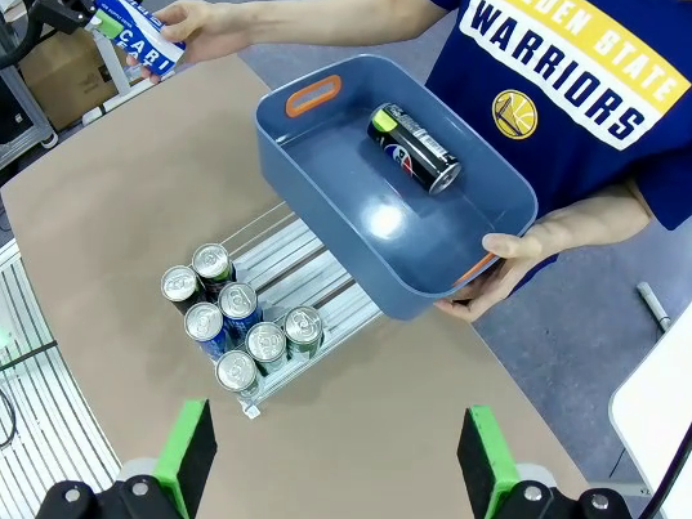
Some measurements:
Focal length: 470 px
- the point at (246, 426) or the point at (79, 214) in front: point at (246, 426)
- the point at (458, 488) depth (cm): 65
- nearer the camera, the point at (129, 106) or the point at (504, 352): point at (129, 106)
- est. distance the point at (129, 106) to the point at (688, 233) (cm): 249
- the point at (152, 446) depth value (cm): 64
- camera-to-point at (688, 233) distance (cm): 195
